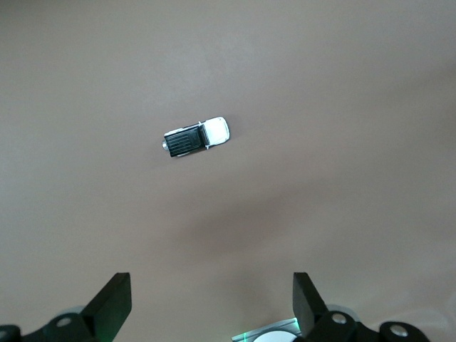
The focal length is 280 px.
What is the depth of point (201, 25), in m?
0.526
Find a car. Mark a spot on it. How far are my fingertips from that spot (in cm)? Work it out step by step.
Where the fingertips would meet: at (212, 278), depth ≈ 16.4 cm
Car: at (208, 133), depth ≈ 54.8 cm
Forward = object depth − fingertip depth = 54.8 − 16.4 = 38.4 cm
Right of the fingertips ≈ -3.3 cm
Down from the fingertips ≈ -14.2 cm
Distance = √(forward² + right² + down²) = √(38.4² + (-3.3)² + (-14.2)²) = 41.1 cm
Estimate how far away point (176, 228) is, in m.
0.612
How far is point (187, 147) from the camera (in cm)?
54.3
